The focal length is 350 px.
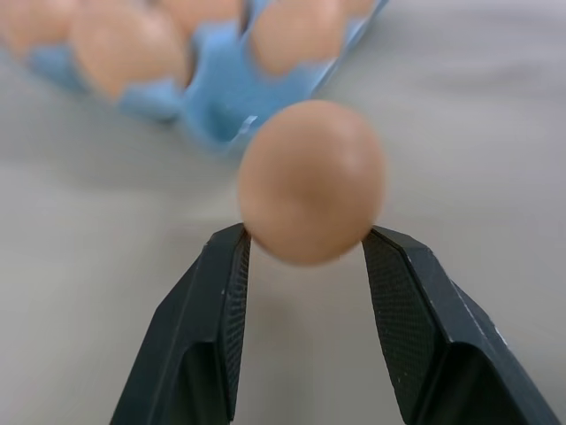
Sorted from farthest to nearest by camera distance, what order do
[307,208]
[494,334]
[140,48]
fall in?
[140,48] → [307,208] → [494,334]

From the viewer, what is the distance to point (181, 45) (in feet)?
0.435

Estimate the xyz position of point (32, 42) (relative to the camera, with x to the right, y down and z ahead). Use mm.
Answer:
(-93, -63, 127)

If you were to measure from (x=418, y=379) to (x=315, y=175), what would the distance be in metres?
0.047

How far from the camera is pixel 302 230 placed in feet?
0.279

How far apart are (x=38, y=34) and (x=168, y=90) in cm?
5.4

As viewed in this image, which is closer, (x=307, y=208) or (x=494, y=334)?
(x=494, y=334)

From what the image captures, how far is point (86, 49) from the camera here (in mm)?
118

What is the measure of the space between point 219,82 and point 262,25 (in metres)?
0.028

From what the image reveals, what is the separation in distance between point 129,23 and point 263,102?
0.182 ft

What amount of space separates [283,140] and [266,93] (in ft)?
0.229

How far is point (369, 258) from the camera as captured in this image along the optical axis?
94 mm

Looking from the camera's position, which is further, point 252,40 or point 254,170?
point 252,40

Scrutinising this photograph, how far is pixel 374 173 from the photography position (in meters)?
0.087

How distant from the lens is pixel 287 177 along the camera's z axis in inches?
3.27

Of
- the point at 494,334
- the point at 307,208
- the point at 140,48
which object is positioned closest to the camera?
the point at 494,334

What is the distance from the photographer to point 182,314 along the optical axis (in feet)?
0.206

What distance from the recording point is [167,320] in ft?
0.208

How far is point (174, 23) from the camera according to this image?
144mm

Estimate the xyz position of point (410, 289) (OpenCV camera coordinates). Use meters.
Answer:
(0.025, 0.015, 0.067)

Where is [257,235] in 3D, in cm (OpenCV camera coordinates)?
(-0.7, 0.6, 9.0)

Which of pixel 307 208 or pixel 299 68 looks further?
pixel 299 68

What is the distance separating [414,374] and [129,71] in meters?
0.124
